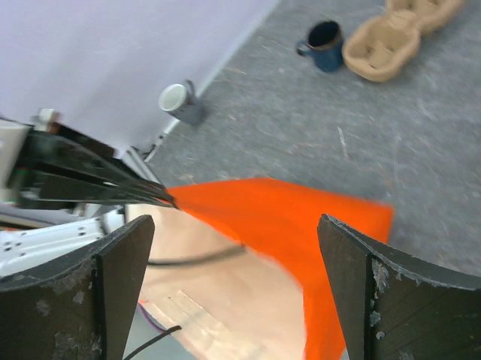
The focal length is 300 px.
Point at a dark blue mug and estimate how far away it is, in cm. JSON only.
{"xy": [326, 52], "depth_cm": 53.1}
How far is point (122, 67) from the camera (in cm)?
66.1
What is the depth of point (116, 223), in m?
0.492
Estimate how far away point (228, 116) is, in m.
0.676
